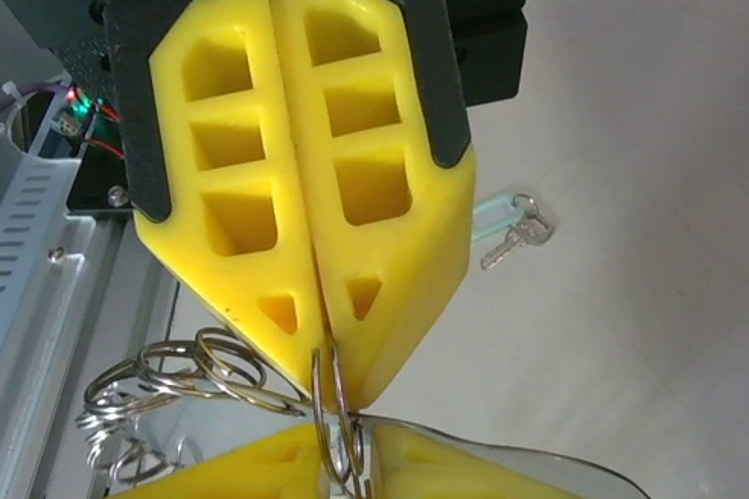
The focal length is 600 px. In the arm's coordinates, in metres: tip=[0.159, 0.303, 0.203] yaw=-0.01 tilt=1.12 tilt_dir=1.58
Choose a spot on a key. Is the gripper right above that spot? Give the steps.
Key: at (532, 232)
Spot straight below the gripper: (352, 452)
Error right in the image ≈ 0.101 m
Error up in the image ≈ 0.187 m
Image right, in the arm's axes = (cos(yaw), sin(yaw)) = (cos(-0.01), sin(-0.01)) = (1.000, -0.010)
Image up, in the arm's axes = (-sin(yaw), cos(yaw)) = (0.010, 1.000)
Move = error right * image right + error up * image up = 0.101 * (1.000, -0.010) + 0.187 * (0.010, 1.000) = (0.103, 0.186) m
Target = tip + move = (0.159, 0.303) + (0.103, 0.186) = (0.262, 0.489) m
Length of the move = sqrt(0.103^2 + 0.186^2) = 0.213 m
Lined up (within 0.02 m)? 0.213 >= 0.02, so no
